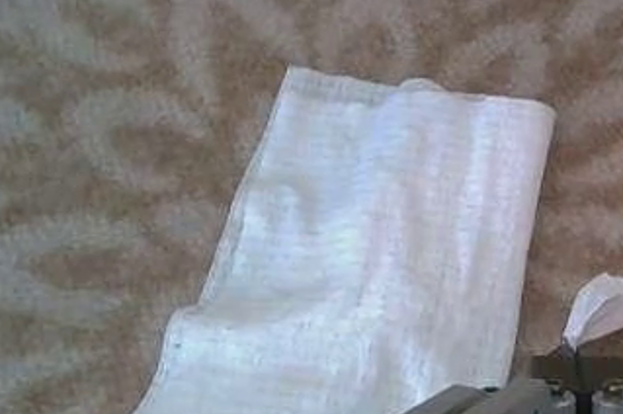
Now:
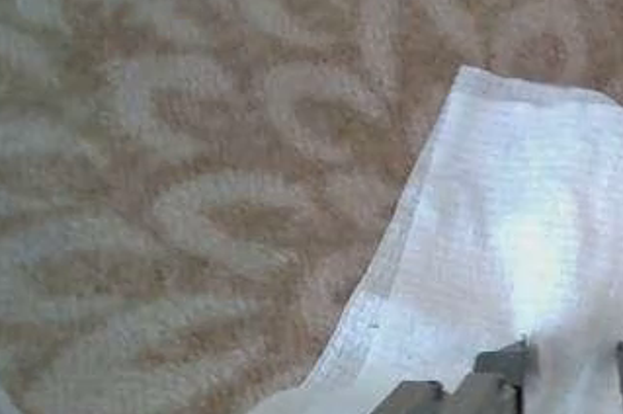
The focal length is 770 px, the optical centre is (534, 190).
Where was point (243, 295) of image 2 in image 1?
[76, 348]
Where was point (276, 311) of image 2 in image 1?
[115, 358]
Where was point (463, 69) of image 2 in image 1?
[290, 71]
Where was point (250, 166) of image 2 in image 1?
[69, 209]
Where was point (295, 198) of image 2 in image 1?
[123, 235]
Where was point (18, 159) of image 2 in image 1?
out of view
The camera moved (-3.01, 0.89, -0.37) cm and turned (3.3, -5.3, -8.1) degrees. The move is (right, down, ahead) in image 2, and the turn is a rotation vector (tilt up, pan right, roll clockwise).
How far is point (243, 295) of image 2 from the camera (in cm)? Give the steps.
Same point in image 1: (76, 348)
Lens distortion: small
Corrected for the turn = (76, 348) rotated by (-3.3, 5.3, 8.1) degrees = (144, 327)
Parallax in x = 144 − 243 = -99 px
Pixels from centre = 144 − 534 = -390 px
Depth = (focal length × move right − pixels from centre × move ahead) / parallax = (770 × (-3.01) − (-390) × (-0.37)) / (-99) = (-2317.7 − 144.3) / (-99) = -2462 / (-99) = 24.9 cm
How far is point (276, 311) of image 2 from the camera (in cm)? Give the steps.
Same point in image 1: (115, 358)
Lens distortion: small
Corrected for the turn = (115, 358) rotated by (-3.3, 5.3, 8.1) degrees = (177, 342)
Parallax in x = 177 − 276 = -99 px
Pixels from centre = 177 − 534 = -357 px
Depth = (focal length × move right − pixels from centre × move ahead) / parallax = (770 × (-3.01) − (-357) × (-0.37)) / (-99) = (-2317.7 − 132.09) / (-99) = -2449.79 / (-99) = 24.7 cm
